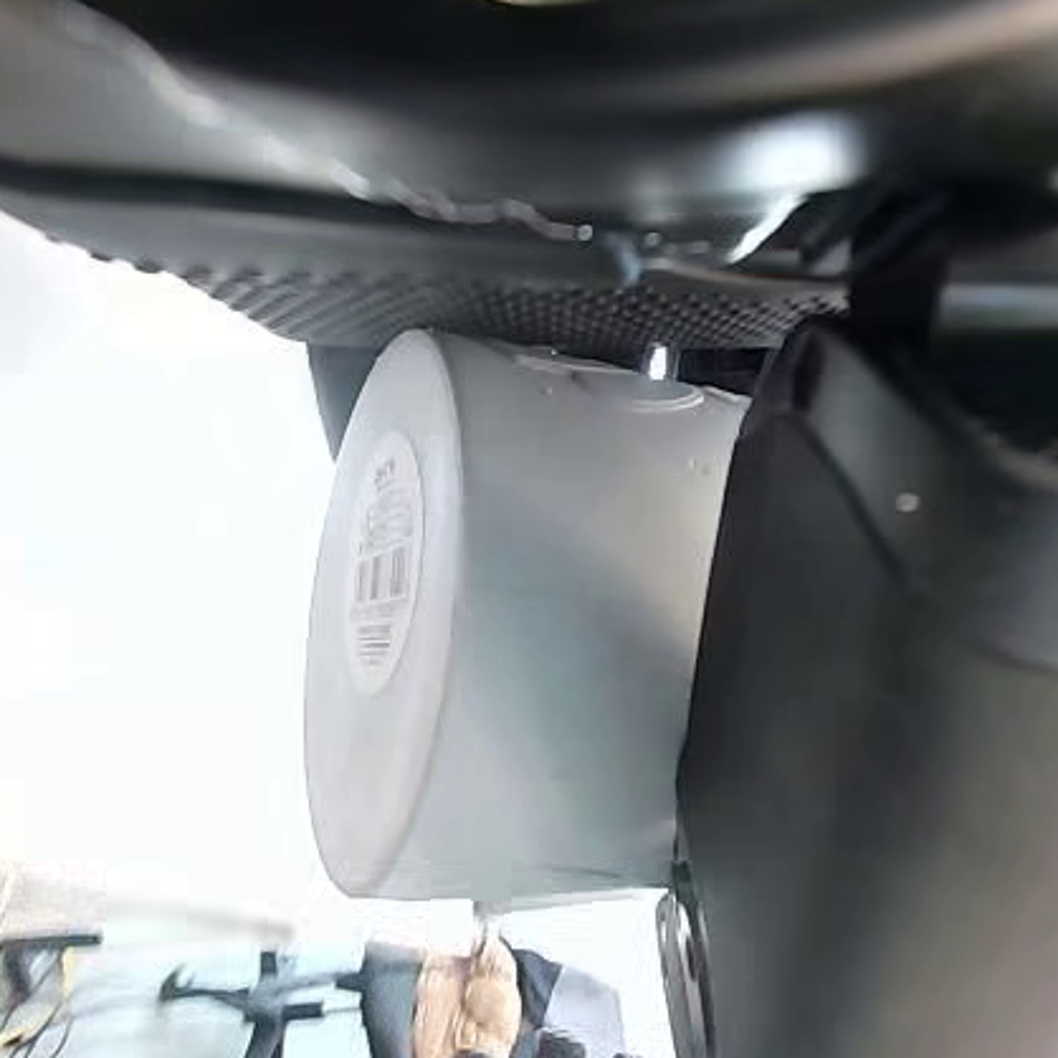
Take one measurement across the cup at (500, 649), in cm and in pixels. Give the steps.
Real size ~ 5.7 cm
Edge pixels: (458, 897), (552, 353)
Apparent size = sqrt((552 - 458)**2 + (897 - 353)**2) = 552 px
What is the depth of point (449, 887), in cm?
7.3
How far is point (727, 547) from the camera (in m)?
0.066
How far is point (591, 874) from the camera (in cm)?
7.5
